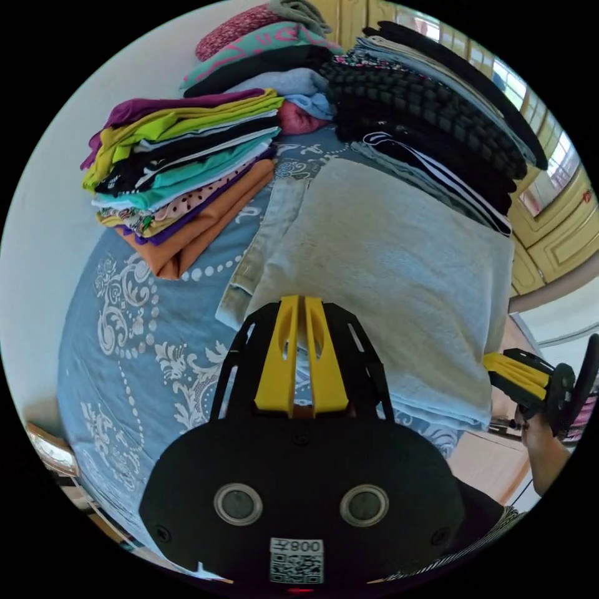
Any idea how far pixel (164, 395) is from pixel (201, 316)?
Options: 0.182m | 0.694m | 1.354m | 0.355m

0.182m

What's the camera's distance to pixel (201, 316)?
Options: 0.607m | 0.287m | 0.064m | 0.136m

0.287m

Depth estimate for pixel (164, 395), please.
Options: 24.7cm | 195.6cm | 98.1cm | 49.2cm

24.7cm

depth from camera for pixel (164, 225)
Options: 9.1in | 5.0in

9.1in

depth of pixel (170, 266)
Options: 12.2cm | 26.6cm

26.6cm

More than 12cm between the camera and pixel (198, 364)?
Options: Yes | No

Yes

